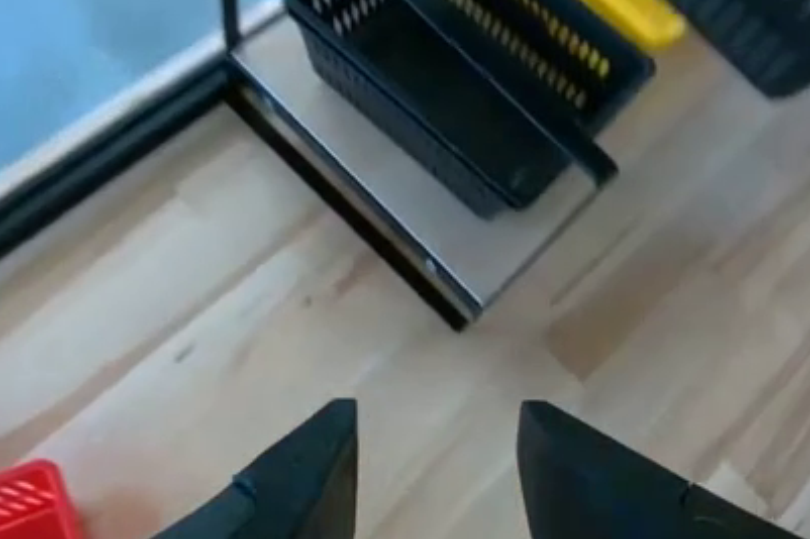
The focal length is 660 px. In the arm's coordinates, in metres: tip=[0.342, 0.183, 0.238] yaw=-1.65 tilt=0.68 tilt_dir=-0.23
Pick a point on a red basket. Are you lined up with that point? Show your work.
Red basket: pixel (3, 517)
Where the gripper would land if it went straight down: (355, 505)
Error right in the image ≈ -0.169 m
Error up in the image ≈ -0.008 m
Image right, in the arm's axes = (cos(yaw), sin(yaw)) = (cos(-1.65), sin(-1.65)) = (-0.079, -0.997)
Image up, in the arm's axes = (-sin(yaw), cos(yaw)) = (0.997, -0.079)
Move = error right × image right + error up × image up = -0.169 × (-0.079, -0.997) + (-0.008) × (0.997, -0.079) = (0.005, 0.169) m
Goal = tip + move = (0.342, 0.183) + (0.005, 0.169) = (0.347, 0.352) m
Length of the move = √(0.005² + 0.169²) = 0.169 m
Lined up (within 0.02 m)? 0.169 ≥ 0.02, so no
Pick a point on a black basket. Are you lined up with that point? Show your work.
Black basket: pixel (487, 71)
Where the gripper would land if it went straight down: (355, 505)
Error right in the image ≈ 0.031 m
Error up in the image ≈ 0.131 m
Image right, in the arm's axes = (cos(yaw), sin(yaw)) = (cos(-1.65), sin(-1.65)) = (-0.079, -0.997)
Image up, in the arm's axes = (-sin(yaw), cos(yaw)) = (0.997, -0.079)
Move = error right × image right + error up × image up = 0.031 × (-0.079, -0.997) + 0.131 × (0.997, -0.079) = (0.128, -0.041) m
Goal = tip + move = (0.342, 0.183) + (0.128, -0.041) = (0.470, 0.142) m
Length of the move = √(0.128² + (-0.041)²) = 0.134 m
Lined up (within 0.02 m)? 0.134 ≥ 0.02, so no
